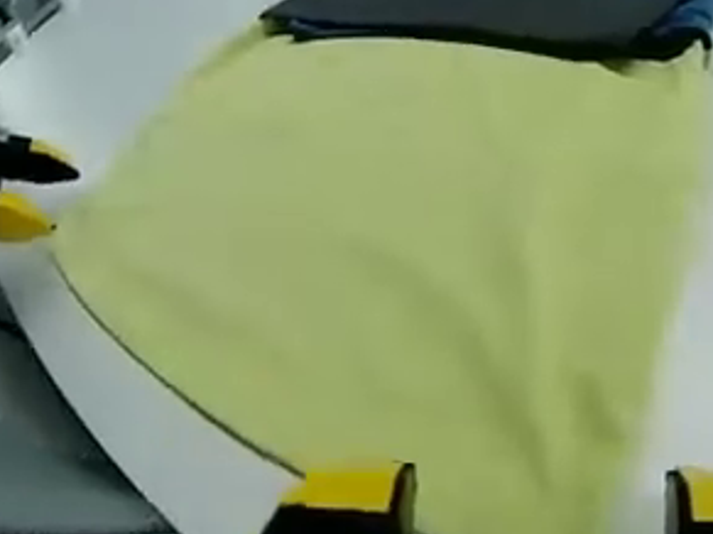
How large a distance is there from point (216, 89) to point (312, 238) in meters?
0.189

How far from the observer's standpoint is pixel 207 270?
233 mm

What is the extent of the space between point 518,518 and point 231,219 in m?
0.183

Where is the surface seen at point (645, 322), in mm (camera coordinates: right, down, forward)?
(85, 18, 137)

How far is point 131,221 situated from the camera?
28.8 centimetres

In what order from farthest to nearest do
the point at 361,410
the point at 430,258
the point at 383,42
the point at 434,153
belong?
the point at 383,42 > the point at 434,153 > the point at 430,258 > the point at 361,410

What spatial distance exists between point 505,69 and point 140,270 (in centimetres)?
21.2

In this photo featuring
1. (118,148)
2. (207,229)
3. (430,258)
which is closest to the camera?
(430,258)

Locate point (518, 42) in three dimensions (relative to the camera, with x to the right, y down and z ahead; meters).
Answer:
(0.081, -0.119, 0.245)

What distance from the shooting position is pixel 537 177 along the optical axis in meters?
0.186

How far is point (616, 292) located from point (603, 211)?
0.034m

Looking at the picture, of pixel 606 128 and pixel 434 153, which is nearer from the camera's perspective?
pixel 606 128

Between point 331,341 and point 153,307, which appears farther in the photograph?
point 153,307

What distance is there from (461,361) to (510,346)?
0.016 m

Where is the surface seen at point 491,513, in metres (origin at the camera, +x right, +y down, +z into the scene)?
(0.032, 0.069, 0.128)

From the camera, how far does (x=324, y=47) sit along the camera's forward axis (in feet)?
1.043

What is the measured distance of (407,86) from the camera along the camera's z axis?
0.836ft

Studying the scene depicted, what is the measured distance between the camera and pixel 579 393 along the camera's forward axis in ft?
0.440

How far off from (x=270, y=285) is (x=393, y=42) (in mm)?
170

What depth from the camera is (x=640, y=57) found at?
207 mm

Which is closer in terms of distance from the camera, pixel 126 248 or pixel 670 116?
pixel 670 116

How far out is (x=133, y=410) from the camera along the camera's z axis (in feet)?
0.682

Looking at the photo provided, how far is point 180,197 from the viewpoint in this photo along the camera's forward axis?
0.915 ft
